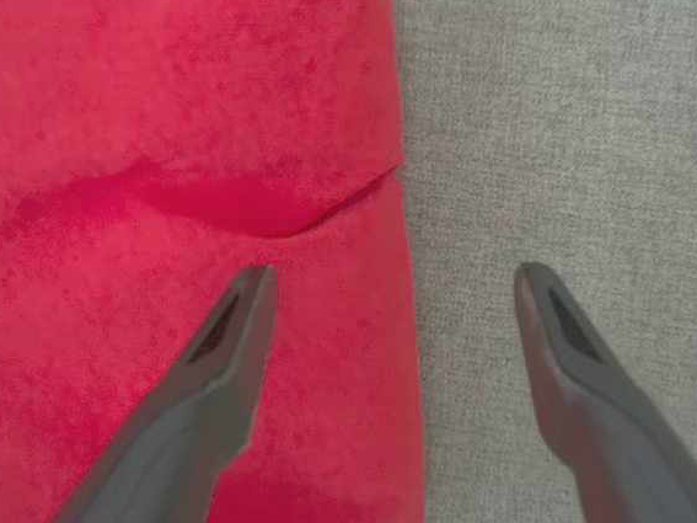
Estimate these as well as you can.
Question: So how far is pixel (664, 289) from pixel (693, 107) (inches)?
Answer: Roughly 1.6 in.

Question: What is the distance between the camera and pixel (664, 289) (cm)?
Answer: Roughly 12.9 cm.

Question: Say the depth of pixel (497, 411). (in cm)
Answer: Roughly 13.7 cm.

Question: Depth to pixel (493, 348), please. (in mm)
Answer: Roughly 136 mm.

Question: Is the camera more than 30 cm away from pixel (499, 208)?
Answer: No.

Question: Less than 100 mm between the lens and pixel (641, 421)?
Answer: Yes.

